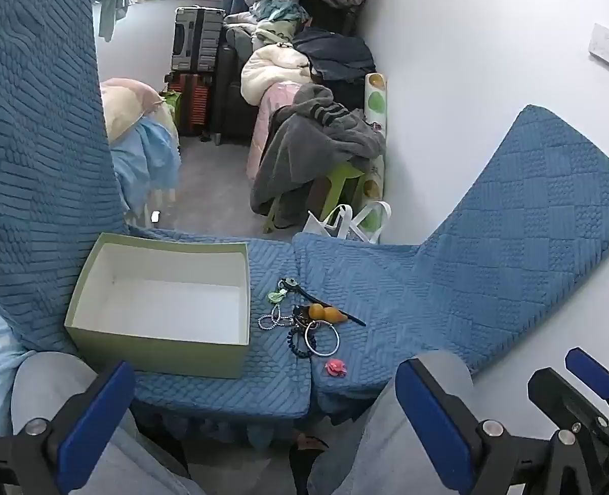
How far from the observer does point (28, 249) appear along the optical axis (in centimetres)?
24.1

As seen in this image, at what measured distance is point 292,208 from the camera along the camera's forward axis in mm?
1254

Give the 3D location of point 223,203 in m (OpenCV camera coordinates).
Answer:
(-0.368, -0.206, 1.392)

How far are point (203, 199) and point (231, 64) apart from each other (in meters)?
0.787

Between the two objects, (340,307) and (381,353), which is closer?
(381,353)

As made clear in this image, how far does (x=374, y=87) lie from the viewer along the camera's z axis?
118.8cm

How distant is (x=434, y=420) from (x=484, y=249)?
25.36 inches

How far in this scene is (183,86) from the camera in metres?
1.533

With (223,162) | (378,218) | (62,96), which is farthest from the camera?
(223,162)

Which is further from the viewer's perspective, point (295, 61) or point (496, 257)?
point (295, 61)

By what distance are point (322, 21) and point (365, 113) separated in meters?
0.660

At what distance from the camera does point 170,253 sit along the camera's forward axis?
458 millimetres

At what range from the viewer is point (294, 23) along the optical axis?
134.5cm

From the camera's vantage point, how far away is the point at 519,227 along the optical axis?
0.533m

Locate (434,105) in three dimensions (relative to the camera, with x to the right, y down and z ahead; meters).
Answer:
(0.448, -0.479, 0.908)

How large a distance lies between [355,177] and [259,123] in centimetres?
55.2

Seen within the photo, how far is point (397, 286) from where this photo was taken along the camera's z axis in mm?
686

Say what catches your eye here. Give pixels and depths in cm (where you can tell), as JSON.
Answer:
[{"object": "orange gourd-shaped charm", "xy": [329, 313], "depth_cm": 52.8}, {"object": "silver bangle", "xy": [323, 339]}, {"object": "open pale green box", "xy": [162, 348], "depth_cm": 34.1}]
